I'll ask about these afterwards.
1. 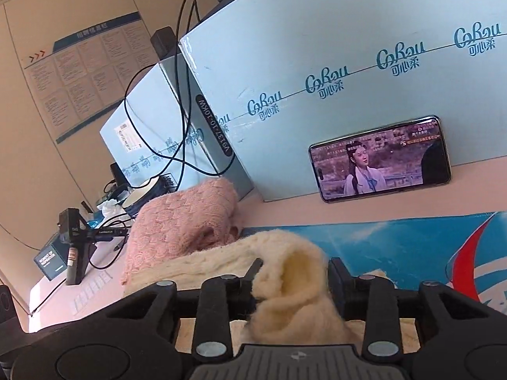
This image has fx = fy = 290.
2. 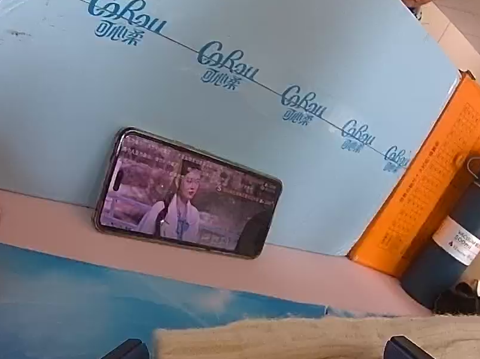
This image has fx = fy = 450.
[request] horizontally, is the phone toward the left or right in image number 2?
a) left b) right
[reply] a
